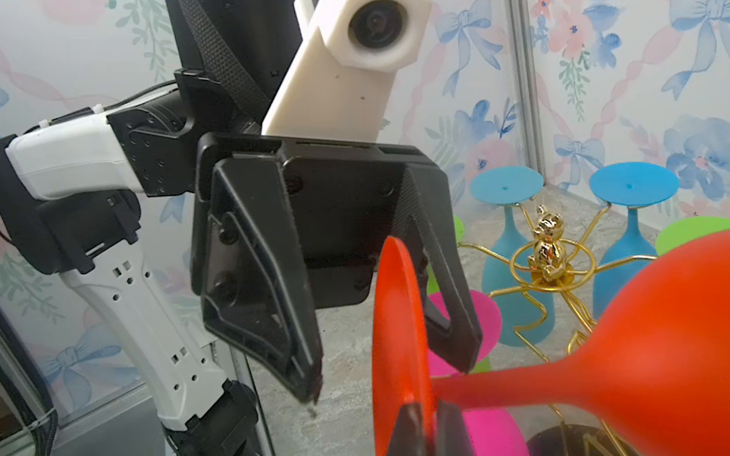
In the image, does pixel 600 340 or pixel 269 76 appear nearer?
pixel 600 340

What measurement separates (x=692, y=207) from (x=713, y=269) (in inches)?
30.57

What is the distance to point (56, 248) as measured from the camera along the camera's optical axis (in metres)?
0.466

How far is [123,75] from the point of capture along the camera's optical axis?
2.319 ft

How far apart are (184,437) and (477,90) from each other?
0.747 m

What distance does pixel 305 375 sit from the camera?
0.144 meters

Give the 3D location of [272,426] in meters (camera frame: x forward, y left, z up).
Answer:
(0.726, 0.122, -0.255)

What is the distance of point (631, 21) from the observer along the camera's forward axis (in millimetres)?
698

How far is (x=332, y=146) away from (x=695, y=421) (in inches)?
5.90

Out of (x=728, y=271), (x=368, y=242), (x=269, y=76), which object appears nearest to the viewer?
(x=728, y=271)

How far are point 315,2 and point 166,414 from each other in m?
0.504

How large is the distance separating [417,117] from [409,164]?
740 mm

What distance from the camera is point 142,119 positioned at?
0.296 m

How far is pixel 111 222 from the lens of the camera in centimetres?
49.4

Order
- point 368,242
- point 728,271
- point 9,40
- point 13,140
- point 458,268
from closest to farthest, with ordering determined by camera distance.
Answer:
point 728,271 < point 458,268 < point 368,242 < point 13,140 < point 9,40

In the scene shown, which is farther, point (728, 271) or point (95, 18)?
point (95, 18)

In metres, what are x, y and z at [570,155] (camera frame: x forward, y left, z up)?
(0.965, -0.456, 0.150)

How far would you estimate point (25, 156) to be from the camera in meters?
0.422

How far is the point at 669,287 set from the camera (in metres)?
0.122

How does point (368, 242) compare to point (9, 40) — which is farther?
point (9, 40)

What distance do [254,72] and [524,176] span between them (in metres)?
0.315

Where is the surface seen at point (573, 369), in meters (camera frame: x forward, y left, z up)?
(0.127, -0.058, -0.036)

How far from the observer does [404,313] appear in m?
0.116
